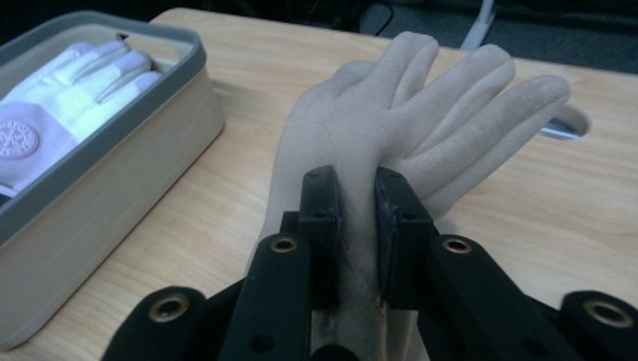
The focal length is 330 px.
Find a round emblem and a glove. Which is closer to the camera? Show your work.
Round emblem: pixel (18, 136), depth ≈ 23.6 cm
Glove: pixel (440, 131), depth ≈ 13.1 cm
Depths: 13.1 < 23.6
Closer: glove
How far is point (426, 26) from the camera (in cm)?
151.9
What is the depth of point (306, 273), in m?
0.062
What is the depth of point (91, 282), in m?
0.240
